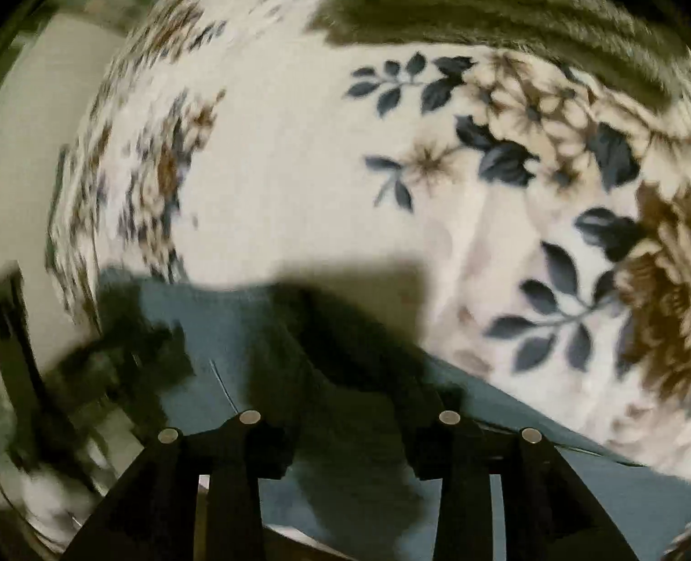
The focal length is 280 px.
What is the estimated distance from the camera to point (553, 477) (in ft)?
0.14

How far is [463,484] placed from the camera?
49 millimetres

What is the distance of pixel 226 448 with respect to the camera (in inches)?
2.53

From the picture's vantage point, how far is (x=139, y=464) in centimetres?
4.9

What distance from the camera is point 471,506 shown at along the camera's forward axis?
0.04 m
